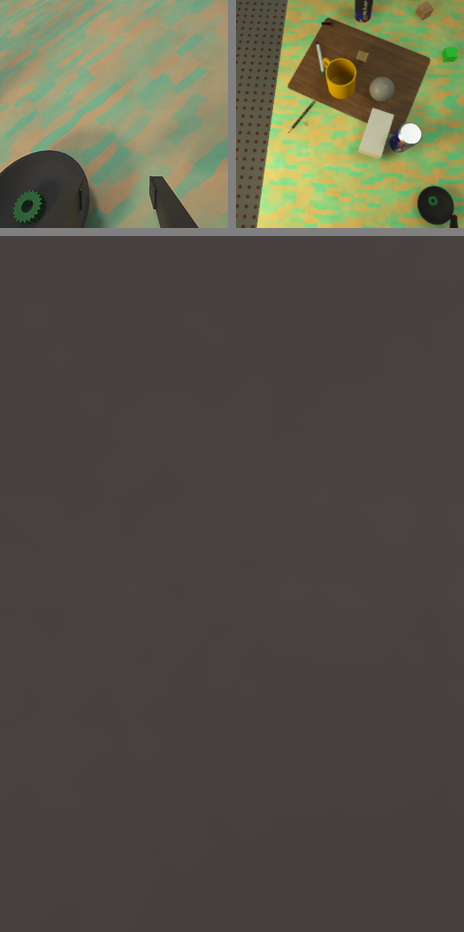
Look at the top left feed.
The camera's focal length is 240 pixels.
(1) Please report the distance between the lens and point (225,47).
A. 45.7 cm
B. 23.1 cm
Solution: B
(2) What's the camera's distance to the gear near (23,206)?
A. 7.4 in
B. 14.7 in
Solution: A
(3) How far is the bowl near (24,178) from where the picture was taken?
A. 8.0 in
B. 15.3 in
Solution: A
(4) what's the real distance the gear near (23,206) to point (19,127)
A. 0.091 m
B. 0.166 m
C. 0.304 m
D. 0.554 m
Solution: A
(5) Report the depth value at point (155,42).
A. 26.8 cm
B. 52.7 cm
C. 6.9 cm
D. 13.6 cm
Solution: A
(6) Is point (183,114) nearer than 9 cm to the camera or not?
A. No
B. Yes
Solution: A
